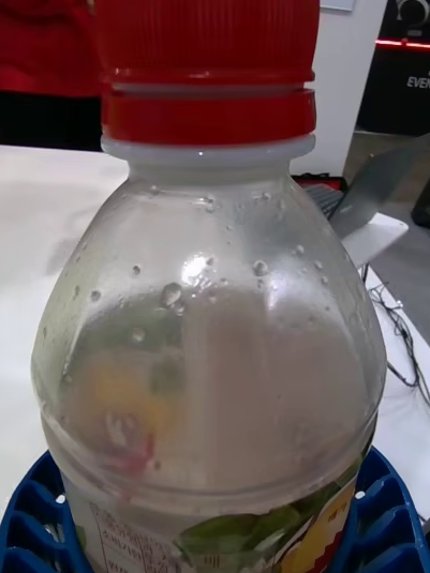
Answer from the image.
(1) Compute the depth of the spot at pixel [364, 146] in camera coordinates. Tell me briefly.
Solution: Somewhere near 3426 mm.
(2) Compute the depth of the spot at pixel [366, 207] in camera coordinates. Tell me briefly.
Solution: Somewhere near 870 mm.
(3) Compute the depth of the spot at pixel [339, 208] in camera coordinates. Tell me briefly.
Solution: Somewhere near 721 mm.
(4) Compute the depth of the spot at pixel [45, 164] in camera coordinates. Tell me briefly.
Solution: Somewhere near 657 mm.
